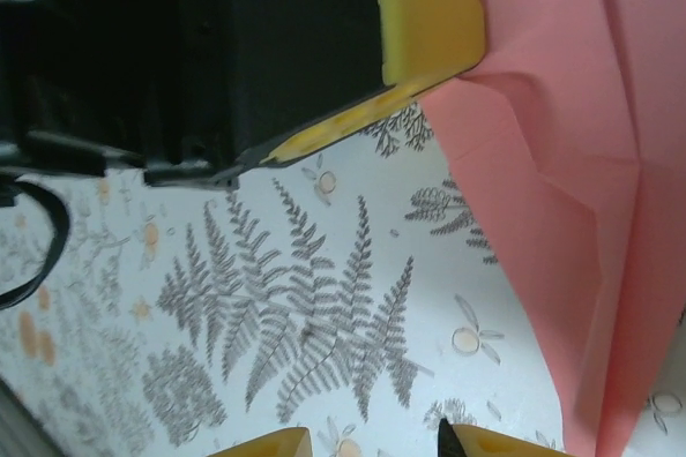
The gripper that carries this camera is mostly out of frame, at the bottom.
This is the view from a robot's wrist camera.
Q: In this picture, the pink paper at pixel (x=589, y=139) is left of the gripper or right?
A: right
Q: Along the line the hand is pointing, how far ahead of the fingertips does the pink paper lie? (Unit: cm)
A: 4.4 cm
